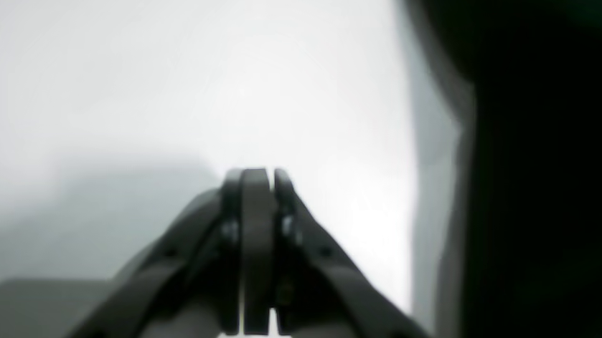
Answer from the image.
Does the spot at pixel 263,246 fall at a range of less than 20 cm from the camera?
Yes.
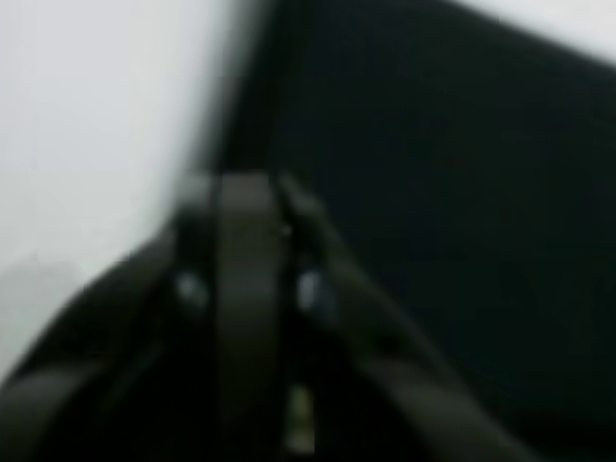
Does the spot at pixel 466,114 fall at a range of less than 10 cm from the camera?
No.
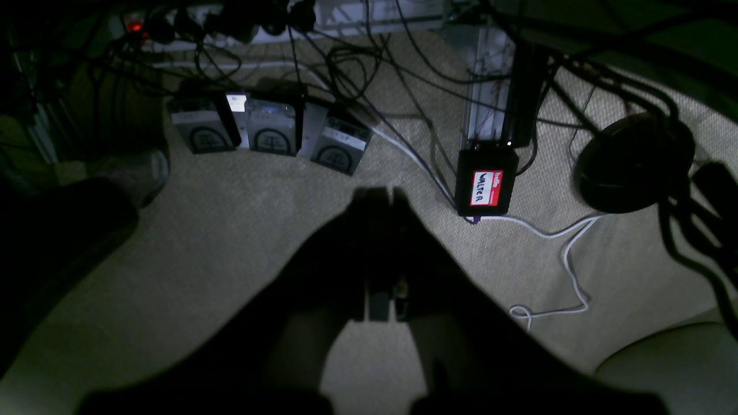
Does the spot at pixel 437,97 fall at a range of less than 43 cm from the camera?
No.
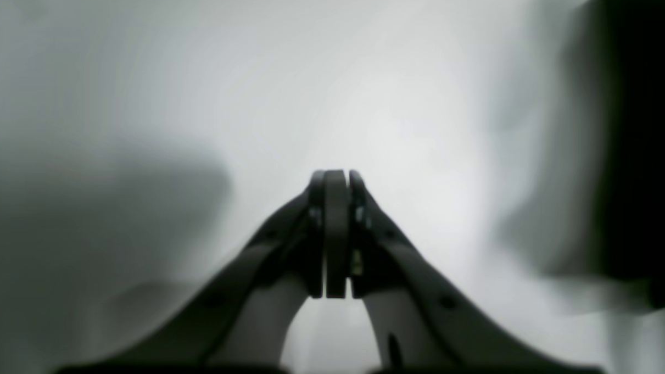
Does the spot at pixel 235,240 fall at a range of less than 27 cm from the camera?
Yes.
